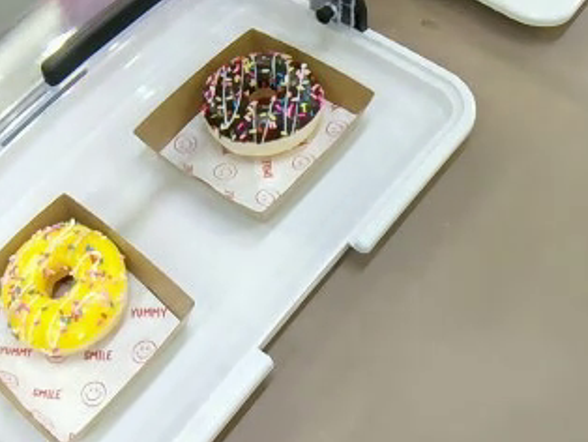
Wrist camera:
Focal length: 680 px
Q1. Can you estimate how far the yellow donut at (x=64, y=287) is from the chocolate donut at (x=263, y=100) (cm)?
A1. 20.1 cm

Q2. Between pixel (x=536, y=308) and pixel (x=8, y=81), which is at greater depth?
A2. pixel (x=536, y=308)

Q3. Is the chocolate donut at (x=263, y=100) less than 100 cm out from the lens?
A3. yes

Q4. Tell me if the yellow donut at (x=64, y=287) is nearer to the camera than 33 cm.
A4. no

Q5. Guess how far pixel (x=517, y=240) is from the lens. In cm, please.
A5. 49.1 cm

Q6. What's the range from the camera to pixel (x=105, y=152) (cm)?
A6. 53.9 cm

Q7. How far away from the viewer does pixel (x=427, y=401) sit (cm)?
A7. 43.2 cm

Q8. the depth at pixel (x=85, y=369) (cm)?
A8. 43.3 cm

